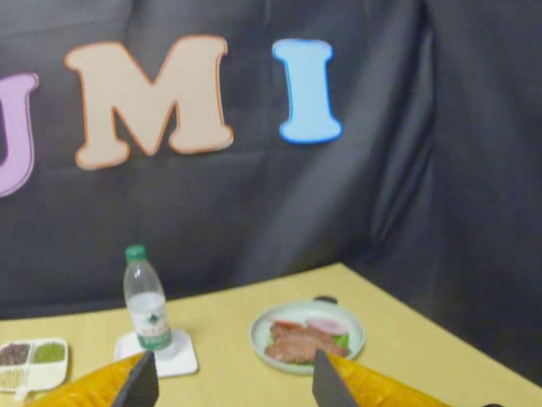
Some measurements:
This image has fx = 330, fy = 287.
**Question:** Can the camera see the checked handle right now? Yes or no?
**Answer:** no

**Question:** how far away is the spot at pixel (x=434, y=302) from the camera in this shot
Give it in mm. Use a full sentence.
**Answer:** The z-distance from the camera to the spot at pixel (x=434, y=302) is 949 mm.

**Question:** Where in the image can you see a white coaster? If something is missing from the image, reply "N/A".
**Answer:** (x=177, y=355)

